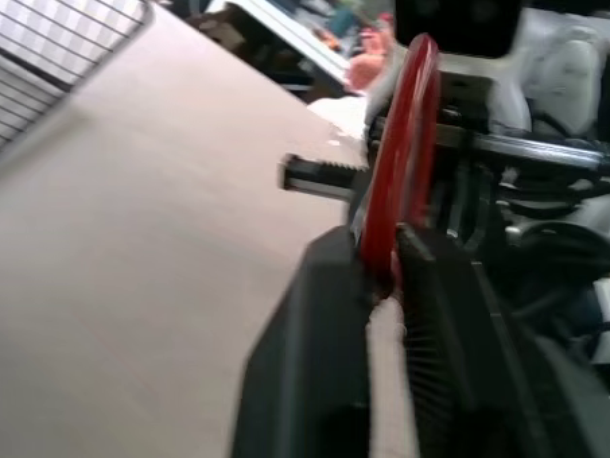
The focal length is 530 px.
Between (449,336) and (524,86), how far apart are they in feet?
0.690

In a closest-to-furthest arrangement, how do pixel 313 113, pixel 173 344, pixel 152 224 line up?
pixel 173 344
pixel 152 224
pixel 313 113

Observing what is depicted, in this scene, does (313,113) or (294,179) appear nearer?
(294,179)

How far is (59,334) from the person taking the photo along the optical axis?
203 mm

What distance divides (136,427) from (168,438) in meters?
0.012

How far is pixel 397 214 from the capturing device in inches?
3.79

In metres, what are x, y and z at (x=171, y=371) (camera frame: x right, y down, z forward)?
(-0.053, 0.057, 0.219)

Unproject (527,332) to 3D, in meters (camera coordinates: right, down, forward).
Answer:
(0.029, 0.014, 0.069)

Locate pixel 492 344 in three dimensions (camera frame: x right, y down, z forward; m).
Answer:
(0.023, 0.014, 0.065)

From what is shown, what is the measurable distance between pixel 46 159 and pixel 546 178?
239 mm

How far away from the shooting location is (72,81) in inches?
13.41

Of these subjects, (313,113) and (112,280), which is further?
(313,113)

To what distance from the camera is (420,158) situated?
0.108m

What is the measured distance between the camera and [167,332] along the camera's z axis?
0.766 feet

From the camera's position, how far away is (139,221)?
0.926 ft

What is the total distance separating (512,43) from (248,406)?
0.146m

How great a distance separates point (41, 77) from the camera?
1.070 ft

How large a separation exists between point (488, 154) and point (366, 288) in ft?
0.378

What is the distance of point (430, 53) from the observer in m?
0.118

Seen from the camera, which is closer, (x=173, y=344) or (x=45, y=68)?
(x=173, y=344)

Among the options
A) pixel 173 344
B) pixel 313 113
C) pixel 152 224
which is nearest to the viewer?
pixel 173 344

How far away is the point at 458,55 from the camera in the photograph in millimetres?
172
